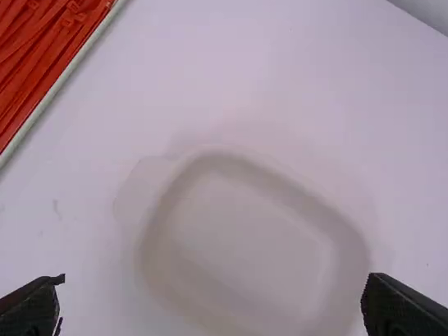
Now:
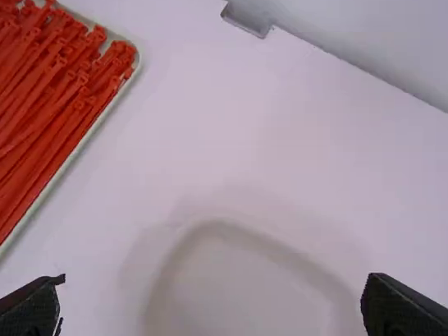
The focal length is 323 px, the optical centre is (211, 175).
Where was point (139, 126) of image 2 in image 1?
[135, 50]
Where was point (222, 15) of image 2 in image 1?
out of view
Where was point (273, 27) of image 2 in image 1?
out of view
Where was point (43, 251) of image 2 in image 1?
[32, 180]
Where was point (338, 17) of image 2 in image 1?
out of view
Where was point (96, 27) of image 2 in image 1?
out of view
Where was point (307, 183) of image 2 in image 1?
[315, 120]
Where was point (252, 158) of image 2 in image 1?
[257, 90]
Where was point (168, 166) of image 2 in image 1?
[166, 95]
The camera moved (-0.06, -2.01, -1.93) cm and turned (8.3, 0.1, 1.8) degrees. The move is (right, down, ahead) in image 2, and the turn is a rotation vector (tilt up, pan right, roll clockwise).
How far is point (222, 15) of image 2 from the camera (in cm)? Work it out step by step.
Same point in image 1: out of view, so can't triangulate
Estimated depth ≈ 41.4 cm
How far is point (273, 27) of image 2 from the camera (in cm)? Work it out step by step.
Same point in image 1: out of view, so can't triangulate
Estimated depth ≈ 42.0 cm
